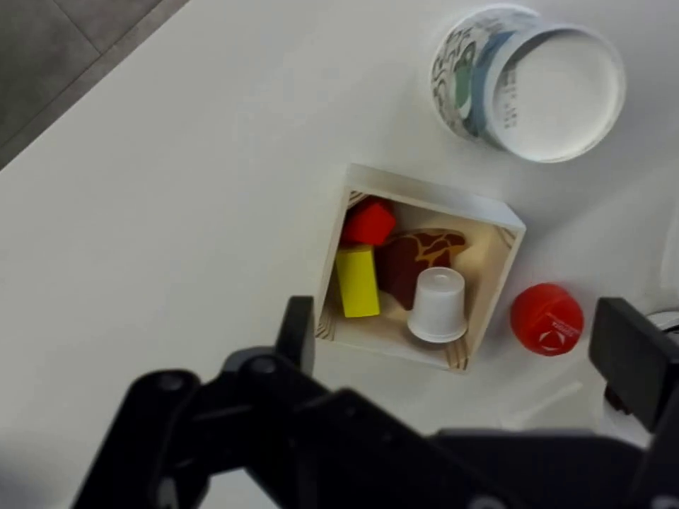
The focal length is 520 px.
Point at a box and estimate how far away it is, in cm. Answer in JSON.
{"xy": [433, 193], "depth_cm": 39.0}
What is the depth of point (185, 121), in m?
0.403
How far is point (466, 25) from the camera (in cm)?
32.9
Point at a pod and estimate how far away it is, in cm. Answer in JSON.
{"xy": [438, 304], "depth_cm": 40.4}
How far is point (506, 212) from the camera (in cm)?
39.3
